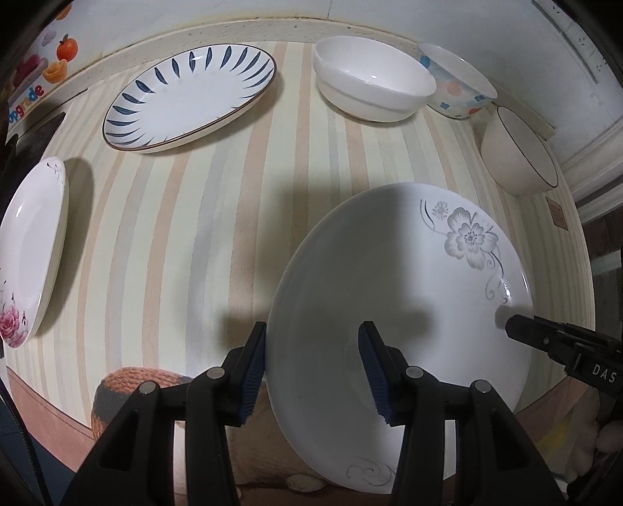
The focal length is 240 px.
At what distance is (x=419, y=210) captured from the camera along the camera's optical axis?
145 mm

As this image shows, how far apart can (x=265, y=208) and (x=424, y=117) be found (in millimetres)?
199

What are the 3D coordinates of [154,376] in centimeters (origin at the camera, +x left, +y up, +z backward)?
(10.4, -7.4, -11.9)

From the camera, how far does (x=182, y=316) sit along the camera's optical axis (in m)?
0.134

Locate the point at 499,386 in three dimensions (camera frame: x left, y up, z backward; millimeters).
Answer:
(-142, -94, -124)

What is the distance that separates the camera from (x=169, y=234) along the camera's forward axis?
0.475 feet

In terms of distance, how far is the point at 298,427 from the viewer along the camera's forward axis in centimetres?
9.3

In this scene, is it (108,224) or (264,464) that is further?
(108,224)

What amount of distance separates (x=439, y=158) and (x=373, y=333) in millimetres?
186

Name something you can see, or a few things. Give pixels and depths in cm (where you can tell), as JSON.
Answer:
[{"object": "grey flower", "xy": [470, 238], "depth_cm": 15.2}, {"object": "knitted cushion", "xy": [125, 381], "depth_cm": 11.3}, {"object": "white bowl", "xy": [370, 78], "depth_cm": 20.9}, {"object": "dotted bowl", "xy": [460, 82], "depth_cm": 16.3}, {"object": "pink-flower plate", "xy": [31, 253]}, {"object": "dark-rimmed bowl", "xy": [518, 152]}]

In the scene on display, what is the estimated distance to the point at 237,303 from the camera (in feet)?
0.459

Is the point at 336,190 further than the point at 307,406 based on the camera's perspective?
Yes

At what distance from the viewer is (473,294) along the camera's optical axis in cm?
15.2

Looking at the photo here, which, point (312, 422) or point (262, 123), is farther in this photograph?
point (262, 123)

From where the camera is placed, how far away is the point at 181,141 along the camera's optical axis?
0.148m

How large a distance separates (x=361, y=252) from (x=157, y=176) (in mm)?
167

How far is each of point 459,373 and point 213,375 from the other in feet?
0.531

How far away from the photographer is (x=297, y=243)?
154 mm
